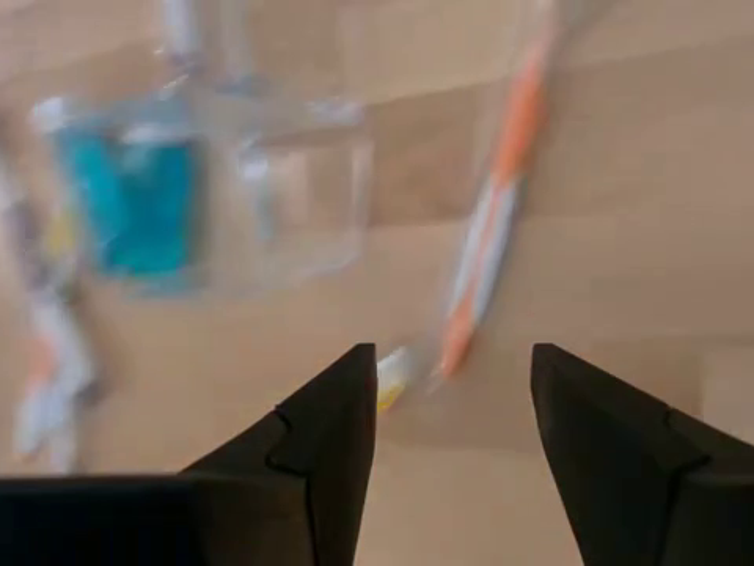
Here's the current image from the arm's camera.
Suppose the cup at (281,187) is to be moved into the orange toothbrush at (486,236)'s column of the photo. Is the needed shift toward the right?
yes

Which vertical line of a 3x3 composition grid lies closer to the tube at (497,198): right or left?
right

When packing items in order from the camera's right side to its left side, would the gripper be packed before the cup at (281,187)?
yes

